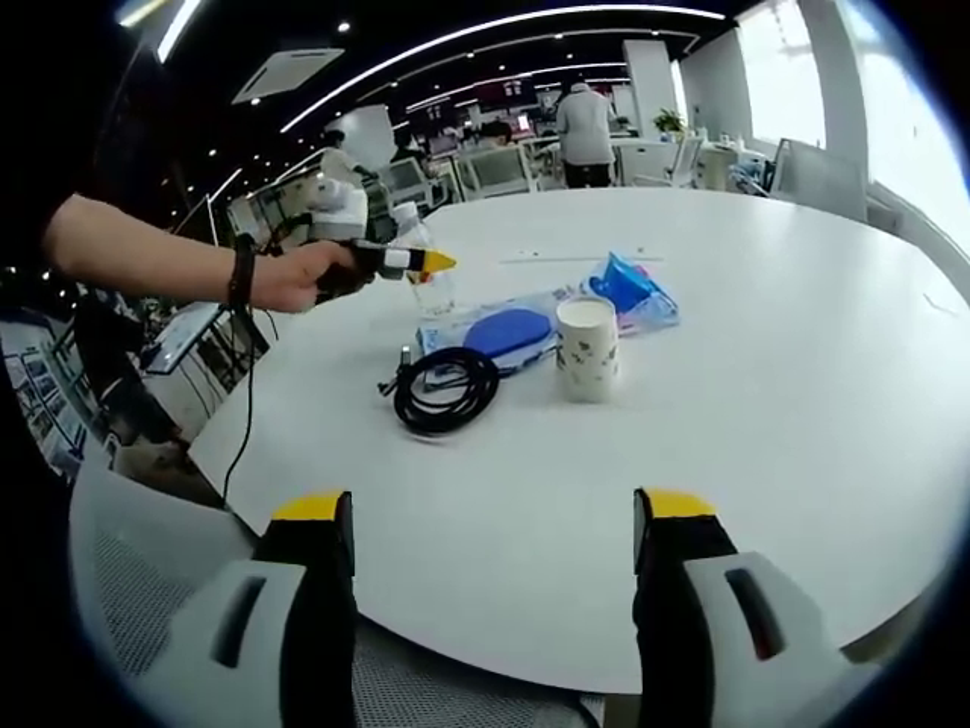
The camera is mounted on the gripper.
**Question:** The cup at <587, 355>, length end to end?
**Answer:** 9.6 cm

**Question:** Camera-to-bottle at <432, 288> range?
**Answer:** 43.9 cm

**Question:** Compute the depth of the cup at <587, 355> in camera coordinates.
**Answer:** 26.6 cm

